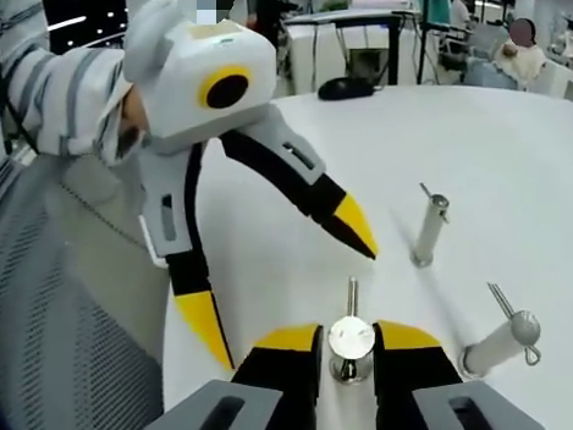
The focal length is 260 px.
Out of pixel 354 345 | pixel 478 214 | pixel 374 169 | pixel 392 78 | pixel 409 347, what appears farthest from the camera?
pixel 392 78

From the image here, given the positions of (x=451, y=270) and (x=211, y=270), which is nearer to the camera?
(x=451, y=270)

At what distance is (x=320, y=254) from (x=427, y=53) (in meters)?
2.063

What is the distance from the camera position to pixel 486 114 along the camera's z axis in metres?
0.357

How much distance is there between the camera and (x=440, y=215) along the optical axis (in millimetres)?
141

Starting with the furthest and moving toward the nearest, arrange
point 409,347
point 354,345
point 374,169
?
point 374,169 → point 354,345 → point 409,347

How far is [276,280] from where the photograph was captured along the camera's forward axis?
198 millimetres

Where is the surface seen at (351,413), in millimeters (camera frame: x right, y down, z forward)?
(31, 119, 118)

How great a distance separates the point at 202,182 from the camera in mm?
319

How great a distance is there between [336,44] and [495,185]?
1880 millimetres

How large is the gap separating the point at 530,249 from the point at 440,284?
108mm

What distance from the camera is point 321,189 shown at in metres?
0.168

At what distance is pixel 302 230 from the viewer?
23.1cm

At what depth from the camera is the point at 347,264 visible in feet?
0.645

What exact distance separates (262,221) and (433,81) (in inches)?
84.97

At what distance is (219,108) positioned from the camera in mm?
121

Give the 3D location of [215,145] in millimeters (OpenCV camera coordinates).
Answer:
(-113, -105, 386)

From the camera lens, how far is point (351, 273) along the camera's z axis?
19.0 centimetres

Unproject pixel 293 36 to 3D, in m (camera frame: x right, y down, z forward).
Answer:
(-0.013, -1.425, 1.730)

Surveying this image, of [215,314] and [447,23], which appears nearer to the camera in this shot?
[215,314]

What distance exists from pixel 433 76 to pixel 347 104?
185.0cm

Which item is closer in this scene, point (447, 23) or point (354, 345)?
point (354, 345)

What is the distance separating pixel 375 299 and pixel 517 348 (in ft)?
0.350
